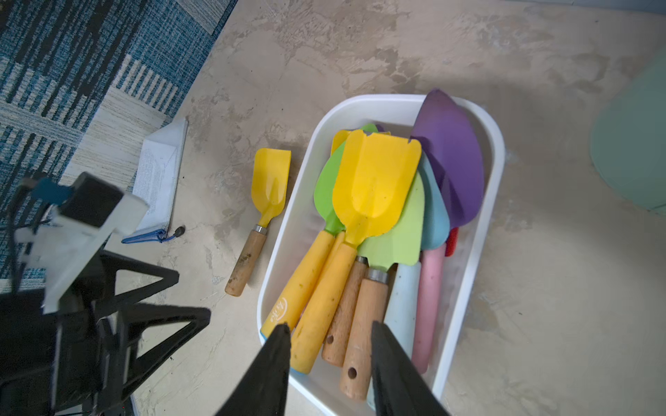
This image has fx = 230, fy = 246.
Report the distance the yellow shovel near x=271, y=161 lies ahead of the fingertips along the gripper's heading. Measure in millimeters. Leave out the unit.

256

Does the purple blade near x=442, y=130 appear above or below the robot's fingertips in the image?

above

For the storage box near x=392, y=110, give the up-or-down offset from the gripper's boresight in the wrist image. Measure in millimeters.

up: 65

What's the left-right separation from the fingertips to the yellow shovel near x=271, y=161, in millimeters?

left: 82

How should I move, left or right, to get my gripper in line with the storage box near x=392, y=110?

right

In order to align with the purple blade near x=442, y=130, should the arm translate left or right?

right

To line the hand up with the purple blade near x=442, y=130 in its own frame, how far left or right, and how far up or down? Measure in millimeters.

right: 88, then up: 55

